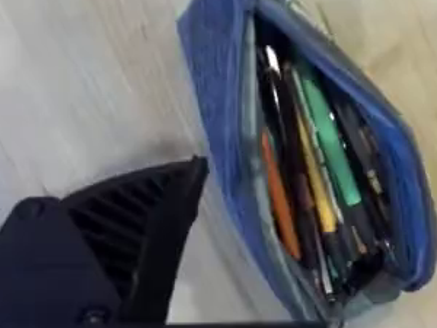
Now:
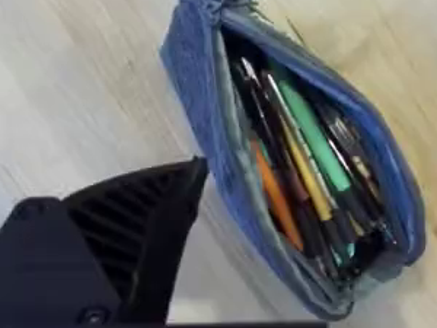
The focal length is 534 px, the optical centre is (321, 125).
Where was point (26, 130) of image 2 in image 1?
[18, 84]
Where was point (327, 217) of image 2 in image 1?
[330, 230]
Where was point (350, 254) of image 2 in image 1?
[348, 270]
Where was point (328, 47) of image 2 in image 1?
[358, 45]
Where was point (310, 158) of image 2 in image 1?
[323, 165]
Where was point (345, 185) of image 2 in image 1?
[355, 200]
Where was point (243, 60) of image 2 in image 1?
[268, 49]
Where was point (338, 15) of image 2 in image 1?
[374, 12]
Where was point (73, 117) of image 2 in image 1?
[72, 78]
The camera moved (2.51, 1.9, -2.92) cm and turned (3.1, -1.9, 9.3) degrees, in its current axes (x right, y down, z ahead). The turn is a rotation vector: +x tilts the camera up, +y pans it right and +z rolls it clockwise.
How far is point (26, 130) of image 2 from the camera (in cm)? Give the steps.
Match in image 1: (18, 84)
Lens distortion: small
With the camera's turn undone = (18, 84) rotated by (-3.1, 1.9, -9.3) degrees = (41, 160)
Shift in y = 160 - 130 = 30 px
Pixels from centre = 160 - 125 = 35 px
Depth = (focal length · move down - pixels from centre · move ahead) / shift = (534 · 1.9 - 35 · (-2.92)) / 30 = (1014.6 - (-102.2)) / 30 = 1116.8 / 30 = 37.2 cm
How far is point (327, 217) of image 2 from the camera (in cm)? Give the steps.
Match in image 1: (330, 230)
Lens distortion: small
With the camera's turn undone = (330, 230) rotated by (-3.1, 1.9, -9.3) degrees = (367, 256)
Shift in x = 367 - 327 = 40 px
Pixels from centre = 367 - 321 = 46 px
Depth = (focal length · move right - pixels from centre · move ahead) / shift = (534 · 2.51 - 46 · (-2.92)) / 40 = (1340.34 - (-134.32)) / 40 = 1474.66 / 40 = 36.9 cm
